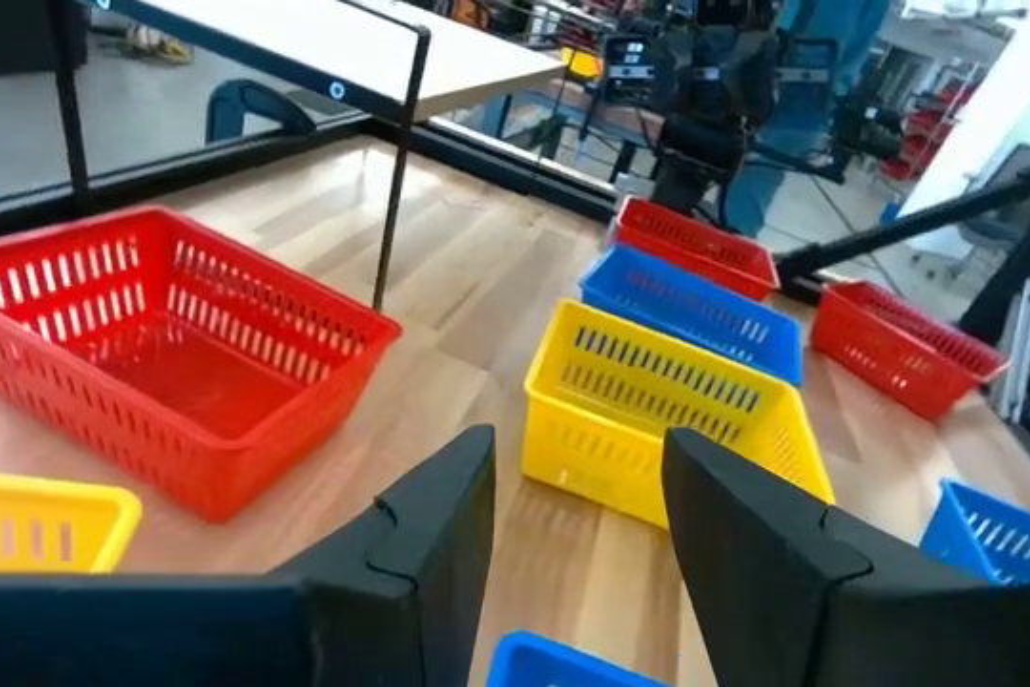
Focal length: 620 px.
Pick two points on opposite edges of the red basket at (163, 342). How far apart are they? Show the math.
Physical size ≈ 15.5 cm
Opposite edges: (3, 241), (326, 436)
Apparent size = sqrt((326 - 3)^2 + (436 - 241)^2) = 377 px
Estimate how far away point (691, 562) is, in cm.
9.2
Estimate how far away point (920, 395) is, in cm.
53.5
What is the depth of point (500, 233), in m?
0.590
